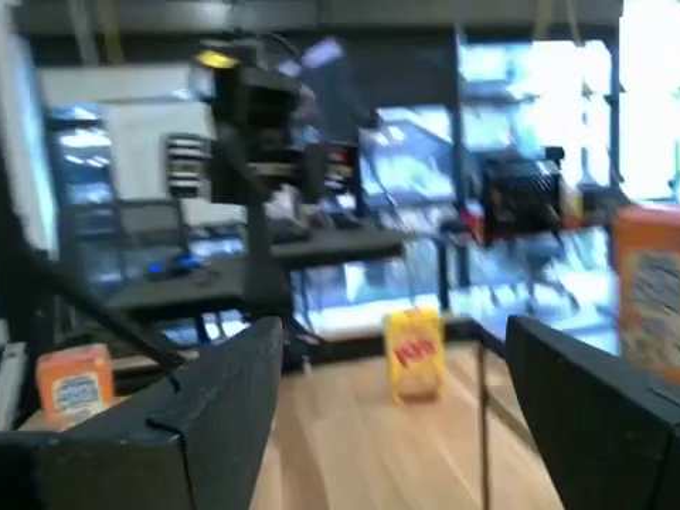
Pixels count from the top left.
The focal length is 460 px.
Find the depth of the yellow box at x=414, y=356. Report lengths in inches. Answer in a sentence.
The distance between the lens and the yellow box at x=414, y=356 is 24.3 in.
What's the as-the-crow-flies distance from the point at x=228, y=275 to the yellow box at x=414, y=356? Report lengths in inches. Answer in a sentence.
The vector from the point at x=228, y=275 to the yellow box at x=414, y=356 has a length of 30.9 in.
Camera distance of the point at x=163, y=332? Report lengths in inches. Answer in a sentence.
Along the camera's viewing axis, the point at x=163, y=332 is 44.1 in out.
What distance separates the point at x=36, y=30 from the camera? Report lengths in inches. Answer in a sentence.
The depth of the point at x=36, y=30 is 122.1 in.
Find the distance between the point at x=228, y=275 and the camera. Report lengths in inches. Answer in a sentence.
The estimated depth of the point at x=228, y=275 from the camera is 50.5 in.
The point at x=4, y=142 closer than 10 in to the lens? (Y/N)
N
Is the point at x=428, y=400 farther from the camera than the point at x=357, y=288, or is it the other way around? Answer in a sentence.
Depth comparison of the point at x=428, y=400 and the point at x=357, y=288: the farther is the point at x=357, y=288.
